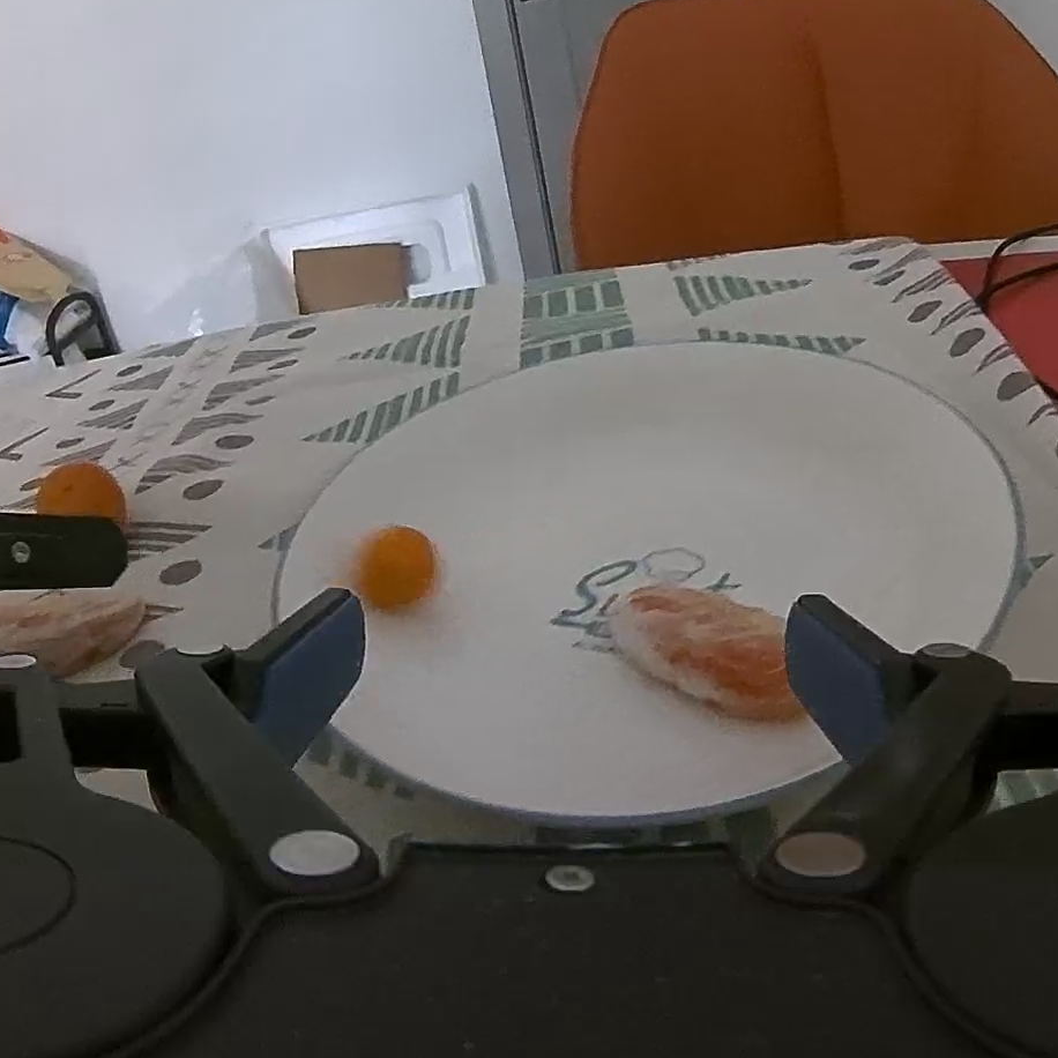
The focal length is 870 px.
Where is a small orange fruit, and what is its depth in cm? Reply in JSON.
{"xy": [396, 567], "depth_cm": 24.0}
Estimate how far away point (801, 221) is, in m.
0.735
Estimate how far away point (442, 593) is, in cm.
26.1
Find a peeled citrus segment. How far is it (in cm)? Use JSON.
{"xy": [708, 654], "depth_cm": 20.2}
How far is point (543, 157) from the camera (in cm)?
167.3
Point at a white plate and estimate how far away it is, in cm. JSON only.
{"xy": [777, 446], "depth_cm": 28.7}
